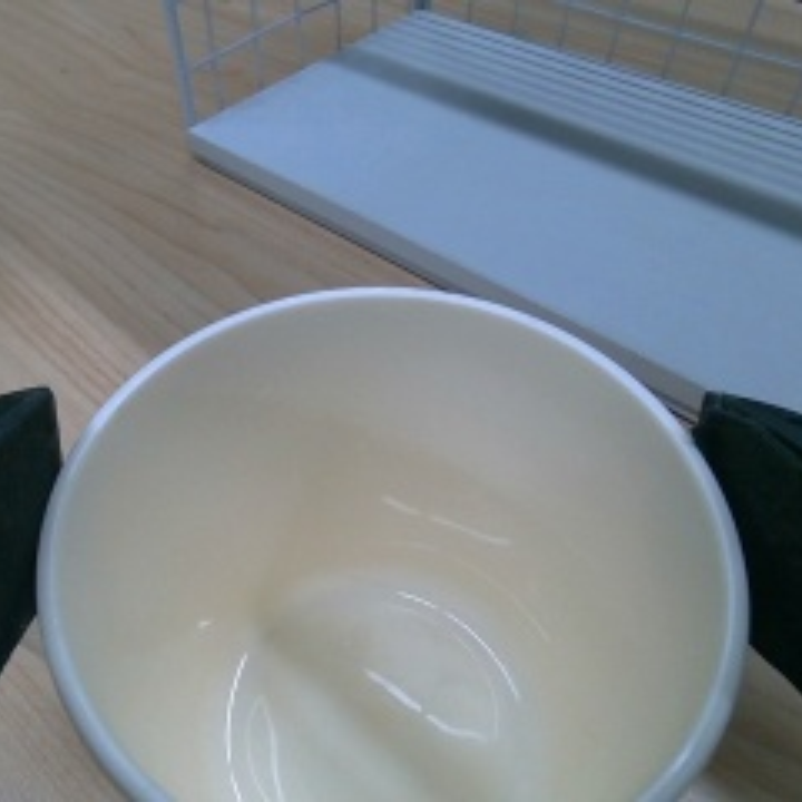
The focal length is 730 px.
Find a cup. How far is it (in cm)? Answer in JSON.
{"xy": [355, 416], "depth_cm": 11.5}
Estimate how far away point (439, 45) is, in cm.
33.5
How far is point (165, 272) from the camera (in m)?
0.27
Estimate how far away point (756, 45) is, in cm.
35.4
